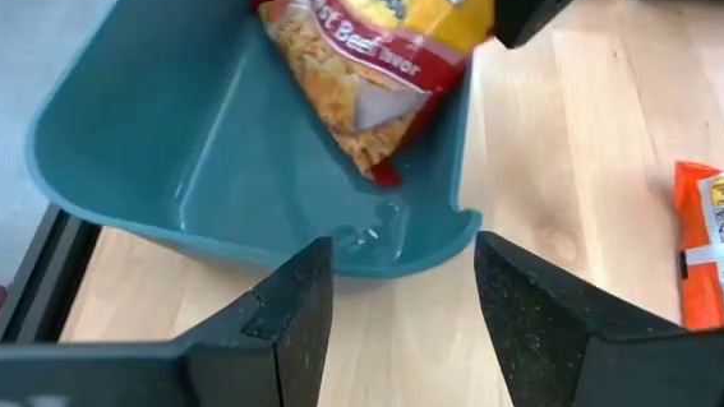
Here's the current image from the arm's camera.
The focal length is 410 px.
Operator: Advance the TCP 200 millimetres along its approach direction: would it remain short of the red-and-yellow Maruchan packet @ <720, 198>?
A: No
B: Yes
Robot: A
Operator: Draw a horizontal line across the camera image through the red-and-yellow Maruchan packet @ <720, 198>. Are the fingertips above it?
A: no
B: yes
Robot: A
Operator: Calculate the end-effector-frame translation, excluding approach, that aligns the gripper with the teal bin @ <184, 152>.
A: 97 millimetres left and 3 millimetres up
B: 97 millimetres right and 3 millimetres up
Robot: A
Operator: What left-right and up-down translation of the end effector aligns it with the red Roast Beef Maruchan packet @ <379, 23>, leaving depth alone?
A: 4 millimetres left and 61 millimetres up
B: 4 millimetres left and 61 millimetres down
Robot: A
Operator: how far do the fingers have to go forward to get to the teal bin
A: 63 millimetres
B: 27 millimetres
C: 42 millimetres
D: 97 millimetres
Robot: D
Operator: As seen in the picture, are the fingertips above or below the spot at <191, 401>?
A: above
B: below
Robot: A
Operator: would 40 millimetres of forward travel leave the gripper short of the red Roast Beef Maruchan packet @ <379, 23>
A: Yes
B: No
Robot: A
